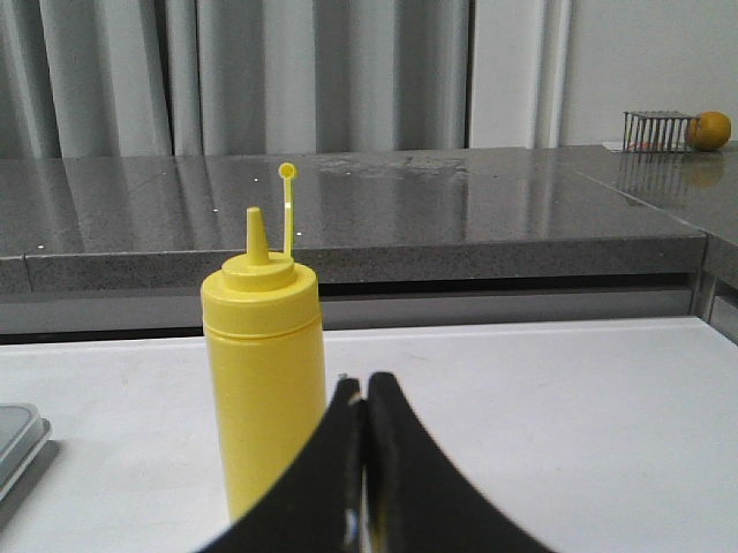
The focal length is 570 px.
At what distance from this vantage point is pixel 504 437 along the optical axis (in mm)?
435

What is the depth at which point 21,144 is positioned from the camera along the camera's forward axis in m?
1.144

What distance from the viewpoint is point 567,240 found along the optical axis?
1.898 feet

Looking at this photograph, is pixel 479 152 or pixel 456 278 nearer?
pixel 456 278

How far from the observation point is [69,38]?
107.4cm

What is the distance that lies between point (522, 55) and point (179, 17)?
2.131ft

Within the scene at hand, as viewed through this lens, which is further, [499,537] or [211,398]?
[211,398]

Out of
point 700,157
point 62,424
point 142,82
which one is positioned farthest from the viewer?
point 142,82

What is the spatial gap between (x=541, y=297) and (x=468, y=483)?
22.00 inches

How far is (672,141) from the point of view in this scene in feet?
3.492

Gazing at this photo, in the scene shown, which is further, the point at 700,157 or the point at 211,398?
the point at 700,157

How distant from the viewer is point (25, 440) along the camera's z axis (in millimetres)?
389

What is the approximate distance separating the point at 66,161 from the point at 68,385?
0.702m

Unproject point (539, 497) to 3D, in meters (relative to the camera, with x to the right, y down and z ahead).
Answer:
(0.114, 0.154, 0.376)

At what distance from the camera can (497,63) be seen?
1.107 metres

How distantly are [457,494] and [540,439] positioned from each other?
1.292 ft

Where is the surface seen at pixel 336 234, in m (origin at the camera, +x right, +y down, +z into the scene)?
(-0.032, -0.032, 0.617)

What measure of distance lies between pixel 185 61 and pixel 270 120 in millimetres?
195

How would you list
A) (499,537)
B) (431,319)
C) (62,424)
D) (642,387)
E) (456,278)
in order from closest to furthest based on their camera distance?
(499,537) → (62,424) → (642,387) → (456,278) → (431,319)

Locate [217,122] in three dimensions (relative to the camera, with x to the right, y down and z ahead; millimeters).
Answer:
(-294, -279, 1131)

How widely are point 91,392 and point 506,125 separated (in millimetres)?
918

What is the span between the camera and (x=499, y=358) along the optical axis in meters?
0.545

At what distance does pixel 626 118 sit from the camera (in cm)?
113.1
